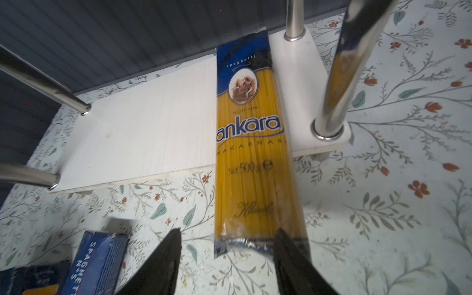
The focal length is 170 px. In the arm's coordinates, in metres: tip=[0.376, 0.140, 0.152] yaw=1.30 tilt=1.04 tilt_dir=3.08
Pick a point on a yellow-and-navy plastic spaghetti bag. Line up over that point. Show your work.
Yellow-and-navy plastic spaghetti bag: pixel (258, 202)
Going straight down, the gripper lands at: (247, 241)
Offset right in the picture ≈ 0.013 m
Offset up in the picture ≈ 0.028 m
Picture right, in the arm's axes = (cos(yaw), sin(yaw)) = (cos(1.30), sin(1.30)) = (0.267, 0.964)
Picture up, in the arm's axes = (-sin(yaw), cos(yaw)) = (-0.964, 0.267)
Move = offset right * picture right + offset up * picture up = 0.013 * (0.267, 0.964) + 0.028 * (-0.964, 0.267) = (-0.024, 0.020) m
Goal = tip + move = (0.376, 0.140) + (-0.024, 0.020) = (0.352, 0.160) m
Length of the move = sqrt((-0.024)^2 + 0.020^2) = 0.031 m
Lined up before the move (within 0.02 m)? 0.031 >= 0.02, so no
